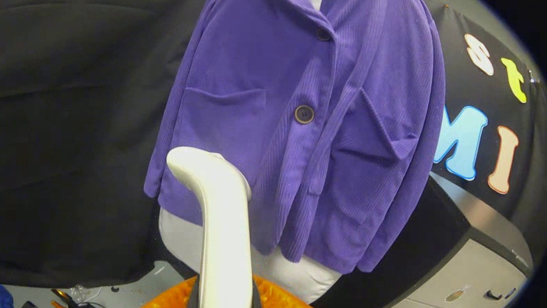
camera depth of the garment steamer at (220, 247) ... 111mm
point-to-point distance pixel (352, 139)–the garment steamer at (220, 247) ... 183mm
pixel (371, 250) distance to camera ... 266mm
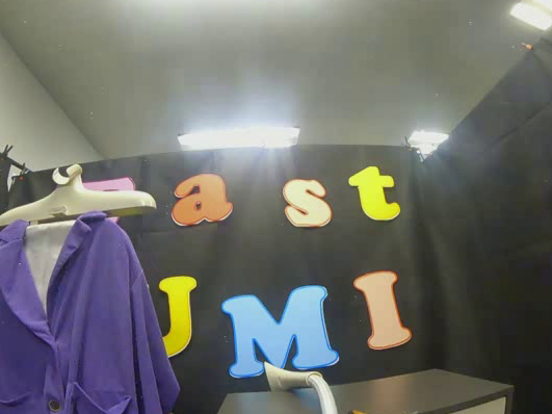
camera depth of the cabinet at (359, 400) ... 505mm
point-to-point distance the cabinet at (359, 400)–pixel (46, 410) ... 555mm
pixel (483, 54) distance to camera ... 2148mm
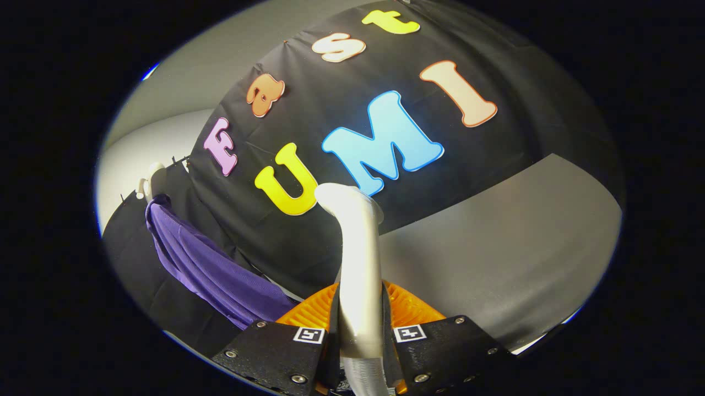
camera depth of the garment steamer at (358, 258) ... 123mm
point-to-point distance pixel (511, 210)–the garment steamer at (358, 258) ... 259mm
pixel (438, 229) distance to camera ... 301mm
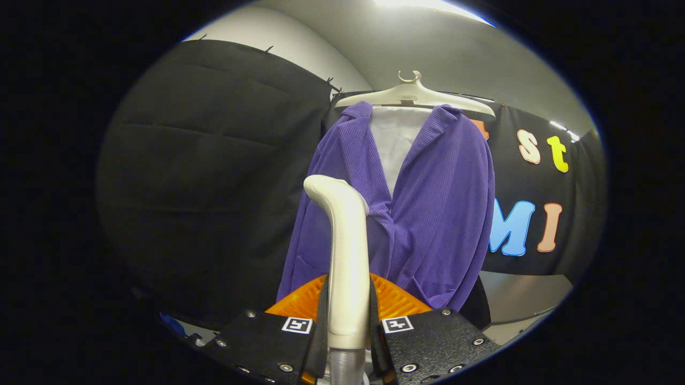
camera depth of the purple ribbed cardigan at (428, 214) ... 240mm
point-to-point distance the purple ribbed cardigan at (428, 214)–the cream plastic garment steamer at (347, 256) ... 171mm
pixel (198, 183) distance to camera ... 491mm
